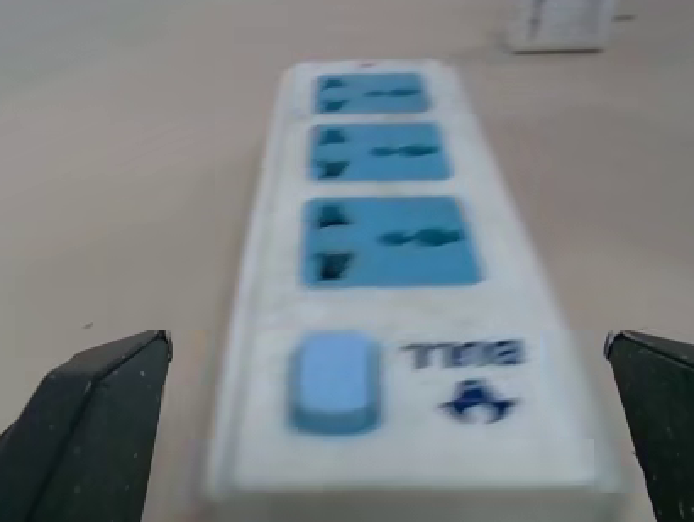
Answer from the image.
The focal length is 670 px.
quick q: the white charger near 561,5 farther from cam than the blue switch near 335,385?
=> yep
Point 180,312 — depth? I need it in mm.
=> 165 millimeters
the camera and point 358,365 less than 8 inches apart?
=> yep
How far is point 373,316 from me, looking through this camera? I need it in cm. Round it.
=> 11 centimeters
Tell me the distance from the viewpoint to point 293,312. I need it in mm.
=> 110 millimeters
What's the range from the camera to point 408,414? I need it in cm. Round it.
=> 9 centimeters
